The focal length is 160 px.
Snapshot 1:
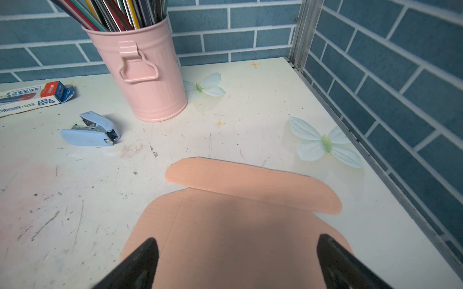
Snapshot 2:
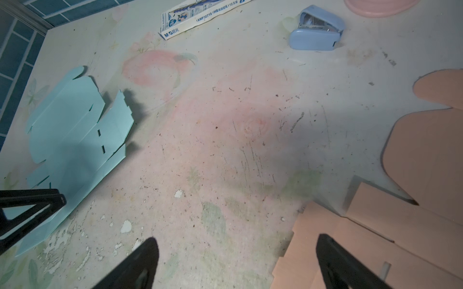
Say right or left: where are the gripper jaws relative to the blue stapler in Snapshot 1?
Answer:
right
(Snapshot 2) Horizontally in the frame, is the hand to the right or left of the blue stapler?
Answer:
left
